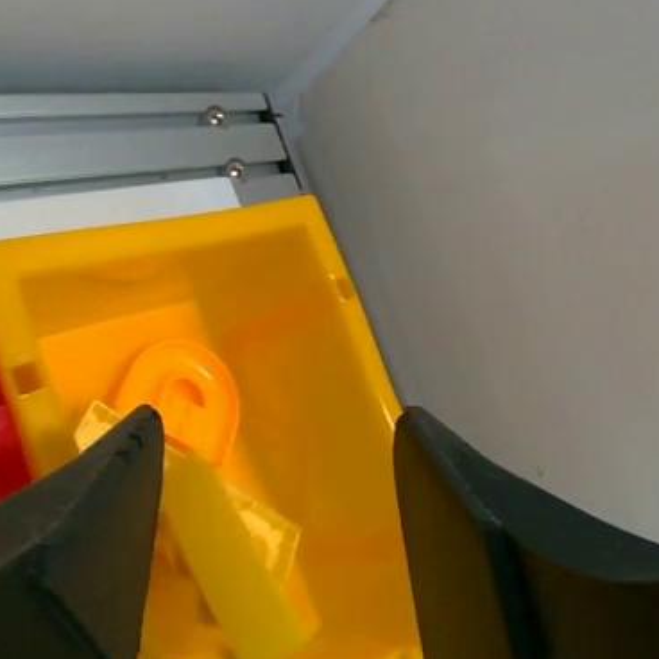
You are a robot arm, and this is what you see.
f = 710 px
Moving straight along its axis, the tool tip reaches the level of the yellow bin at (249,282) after 104 millimeters.
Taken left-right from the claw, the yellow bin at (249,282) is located 12 millimeters left.
